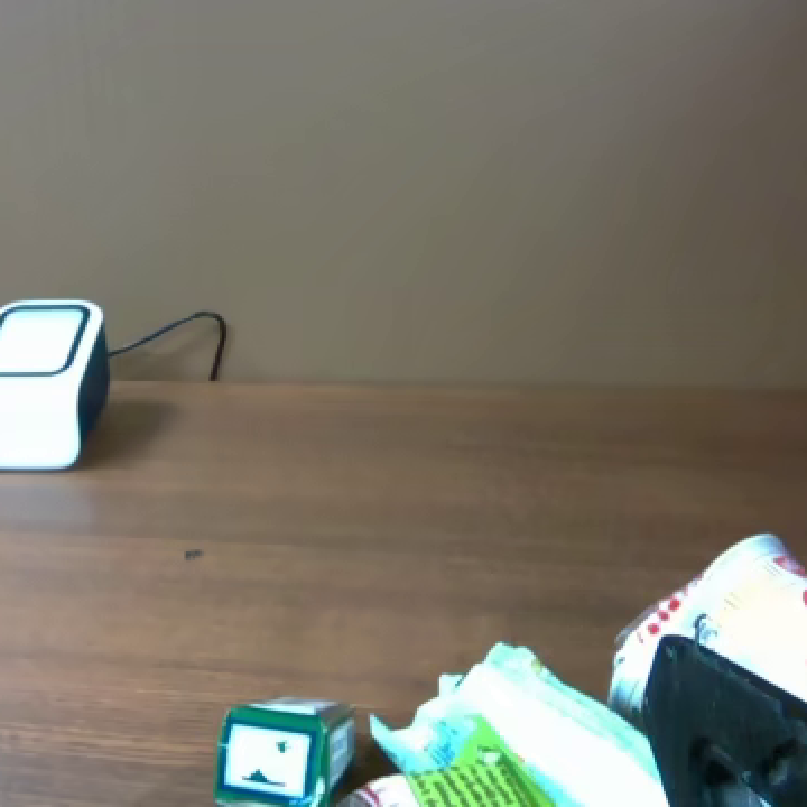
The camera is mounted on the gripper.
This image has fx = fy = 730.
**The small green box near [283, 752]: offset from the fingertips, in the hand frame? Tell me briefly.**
Head 0.4 centimeters to the left, 10.6 centimeters down and 7.5 centimeters forward.

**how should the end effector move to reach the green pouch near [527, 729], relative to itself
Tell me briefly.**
It's 8.2 centimeters to the right, 14.2 centimeters down and 11.5 centimeters forward.

